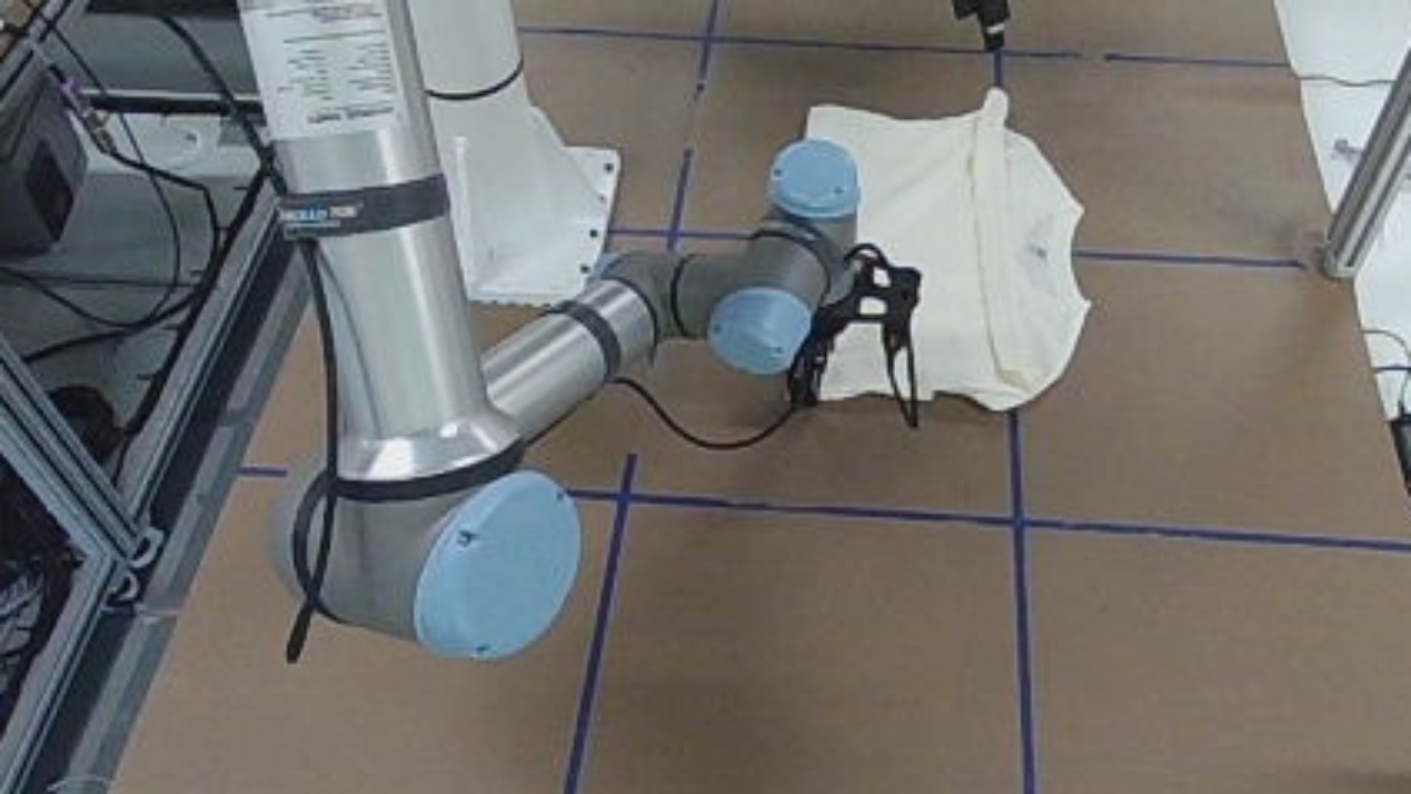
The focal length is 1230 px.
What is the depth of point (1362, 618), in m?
1.169
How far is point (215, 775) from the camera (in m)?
1.070
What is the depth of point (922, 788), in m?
1.066
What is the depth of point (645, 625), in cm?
116.4
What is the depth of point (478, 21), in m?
1.215
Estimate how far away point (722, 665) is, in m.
1.138
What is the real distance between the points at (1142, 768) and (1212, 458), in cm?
37.5
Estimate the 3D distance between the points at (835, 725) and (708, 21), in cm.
110.0
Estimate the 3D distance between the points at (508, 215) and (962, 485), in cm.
60.9
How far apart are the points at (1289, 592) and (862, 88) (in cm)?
88.2
